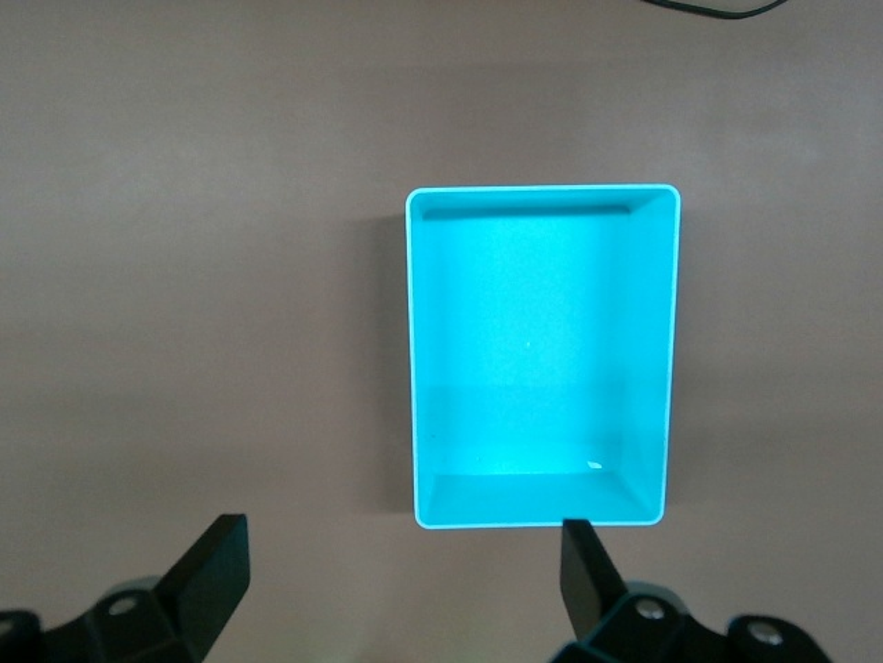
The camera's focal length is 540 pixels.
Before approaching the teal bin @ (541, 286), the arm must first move 11.7 cm to the right and 6.2 cm up.
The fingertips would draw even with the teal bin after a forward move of 41.2 cm.
